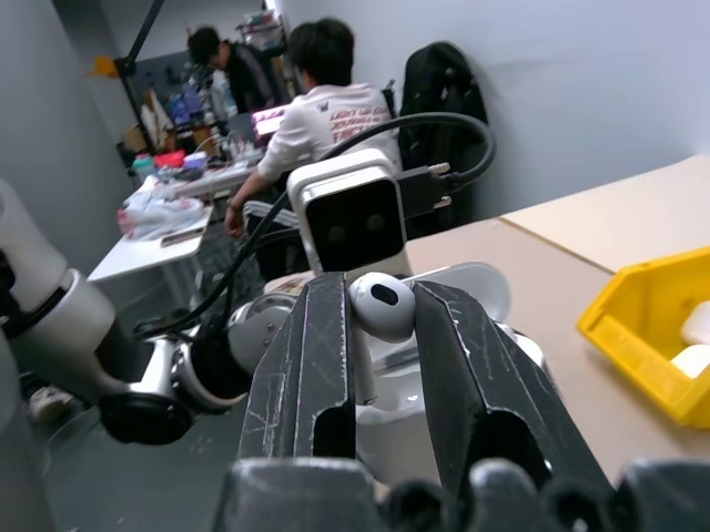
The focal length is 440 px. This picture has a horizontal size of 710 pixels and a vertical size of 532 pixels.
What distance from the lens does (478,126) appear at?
230 mm

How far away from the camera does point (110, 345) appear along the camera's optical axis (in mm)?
304

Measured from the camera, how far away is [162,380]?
310mm

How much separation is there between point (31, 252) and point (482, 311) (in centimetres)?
29.0

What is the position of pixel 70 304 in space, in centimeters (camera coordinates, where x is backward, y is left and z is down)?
(-28.0, 17.9, 2.6)

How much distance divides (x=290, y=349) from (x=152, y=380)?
281 mm

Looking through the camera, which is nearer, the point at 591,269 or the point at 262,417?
the point at 262,417

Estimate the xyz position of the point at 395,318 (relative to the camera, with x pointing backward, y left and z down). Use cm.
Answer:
(-9.2, -1.0, 1.1)

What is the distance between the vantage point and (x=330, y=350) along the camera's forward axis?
6.7 cm

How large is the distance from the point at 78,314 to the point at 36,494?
0.112 meters

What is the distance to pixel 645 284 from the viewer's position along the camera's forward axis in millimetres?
348

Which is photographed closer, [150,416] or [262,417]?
[262,417]

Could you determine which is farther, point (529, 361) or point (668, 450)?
point (668, 450)

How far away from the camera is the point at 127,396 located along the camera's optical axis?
0.301 m

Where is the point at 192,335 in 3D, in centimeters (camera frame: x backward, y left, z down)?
(-32.3, 11.5, 5.3)

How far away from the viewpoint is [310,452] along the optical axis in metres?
0.054

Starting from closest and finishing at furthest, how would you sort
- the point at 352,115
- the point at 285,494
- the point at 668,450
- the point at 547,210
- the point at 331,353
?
the point at 285,494
the point at 331,353
the point at 668,450
the point at 547,210
the point at 352,115

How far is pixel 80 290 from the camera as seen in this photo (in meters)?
0.292

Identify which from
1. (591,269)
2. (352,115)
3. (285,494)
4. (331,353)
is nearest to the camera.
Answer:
(285,494)

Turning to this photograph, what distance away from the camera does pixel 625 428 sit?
299 mm

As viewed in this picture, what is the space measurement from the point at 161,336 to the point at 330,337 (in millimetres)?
300

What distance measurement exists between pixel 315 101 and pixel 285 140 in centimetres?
14.8

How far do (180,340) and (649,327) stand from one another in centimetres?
37.8
